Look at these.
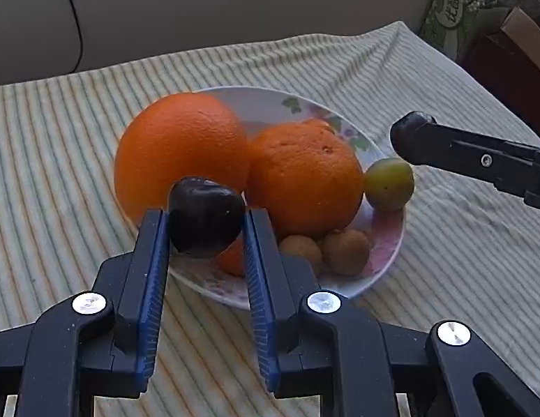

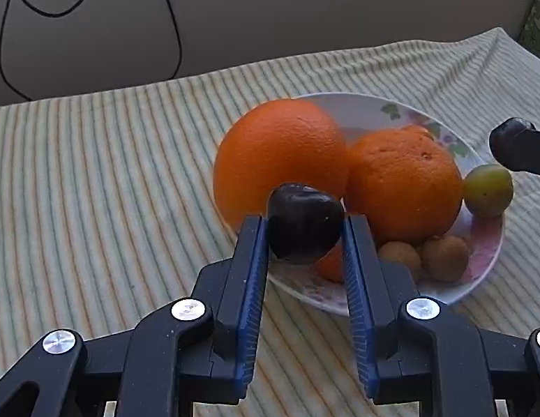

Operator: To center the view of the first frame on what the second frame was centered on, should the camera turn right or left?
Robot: left
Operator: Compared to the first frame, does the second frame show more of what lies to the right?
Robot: no
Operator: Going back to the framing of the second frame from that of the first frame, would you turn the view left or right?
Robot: left
